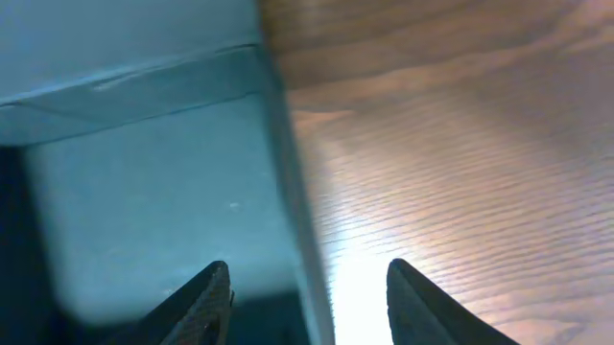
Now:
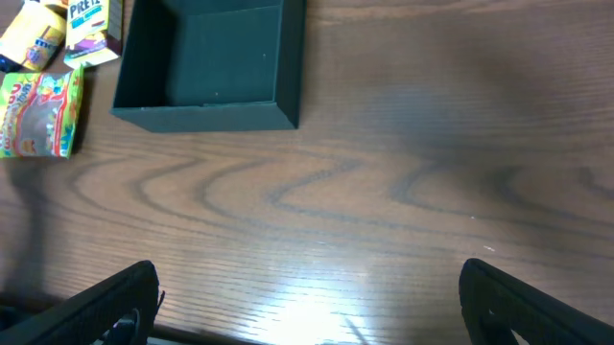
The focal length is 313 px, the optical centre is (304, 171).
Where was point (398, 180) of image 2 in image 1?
out of view
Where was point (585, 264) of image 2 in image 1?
out of view
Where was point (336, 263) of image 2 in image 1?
out of view
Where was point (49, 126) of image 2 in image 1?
out of view
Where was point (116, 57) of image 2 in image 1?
out of view
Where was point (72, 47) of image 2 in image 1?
out of view
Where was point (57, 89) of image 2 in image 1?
out of view
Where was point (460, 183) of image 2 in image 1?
out of view
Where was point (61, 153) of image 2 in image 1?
out of view
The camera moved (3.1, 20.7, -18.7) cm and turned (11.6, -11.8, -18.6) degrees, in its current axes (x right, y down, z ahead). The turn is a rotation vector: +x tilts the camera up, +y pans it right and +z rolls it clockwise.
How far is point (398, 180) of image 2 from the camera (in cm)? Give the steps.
Match in image 1: out of view, so can't triangulate
Estimated depth ≈ 33.3 cm
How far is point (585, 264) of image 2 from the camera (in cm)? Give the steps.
Match in image 1: out of view, so can't triangulate
Estimated depth ≈ 27.9 cm
